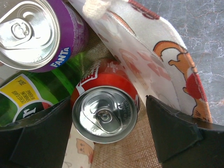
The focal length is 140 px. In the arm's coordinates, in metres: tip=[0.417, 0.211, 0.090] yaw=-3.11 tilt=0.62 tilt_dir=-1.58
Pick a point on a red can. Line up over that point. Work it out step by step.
Red can: at (104, 114)
Going straight down, the gripper lands at: (110, 100)
Gap right in the picture ≈ -0.006 m
Gap up in the picture ≈ 0.003 m
Picture right, in the arm's axes = (cos(yaw), sin(yaw)) = (cos(-3.11), sin(-3.11)) = (-1.000, -0.032)
Picture up, in the arm's axes = (-sin(yaw), cos(yaw)) = (0.032, -1.000)
Move = gap right · picture right + gap up · picture up = -0.006 · (-1.000, -0.032) + 0.003 · (0.032, -1.000) = (0.006, -0.003) m
Target = tip + move = (0.417, 0.211) + (0.006, -0.003) = (0.423, 0.208) m
Distance to move = √(0.006² + (-0.003)²) = 0.007 m
Lined up to begin with (within 0.02 m)? 0.007 < 0.02, so yes
